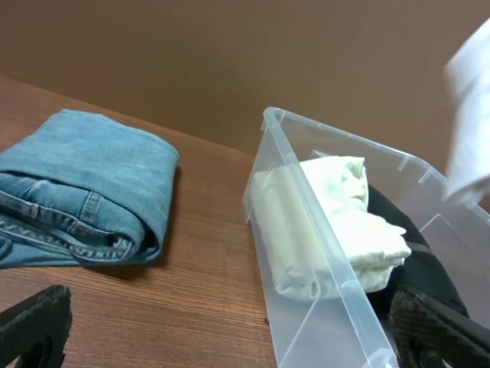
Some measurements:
Which image half, right or left, should the arm drop a lid in so it is on the other side from the part of the container seen at [327, 328]? Answer: left
Does the part of the container seen at [327, 328] fall inside the right half of the frame? Answer: yes
